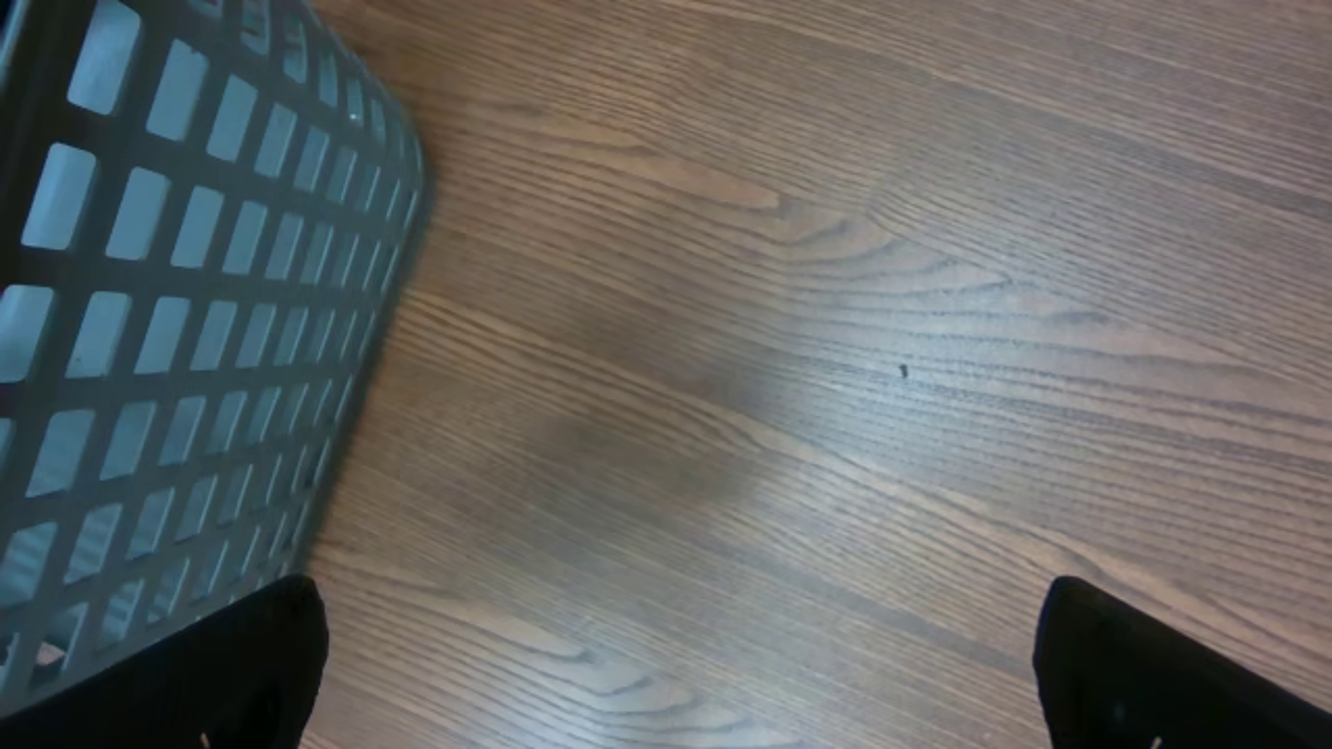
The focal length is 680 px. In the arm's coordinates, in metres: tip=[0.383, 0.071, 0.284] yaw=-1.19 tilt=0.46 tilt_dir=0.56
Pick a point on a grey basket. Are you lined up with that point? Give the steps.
Grey basket: at (215, 179)
Going straight down, the gripper lands at: (710, 433)
Offset right in the image ≈ -0.158 m
Offset up in the image ≈ 0.095 m
Image right, in the arm's axes = (cos(yaw), sin(yaw)) = (cos(-1.19), sin(-1.19)) = (0.372, -0.928)
Image up, in the arm's axes = (-sin(yaw), cos(yaw)) = (0.928, 0.372)
Move = offset right × image right + offset up × image up = -0.158 × (0.372, -0.928) + 0.095 × (0.928, 0.372) = (0.029, 0.182) m
Goal = tip + move = (0.383, 0.071) + (0.029, 0.182) = (0.412, 0.253) m
Distance to move = √(0.029² + 0.182²) = 0.184 m
Lined up (within 0.02 m)? 0.184 ≥ 0.02, so no
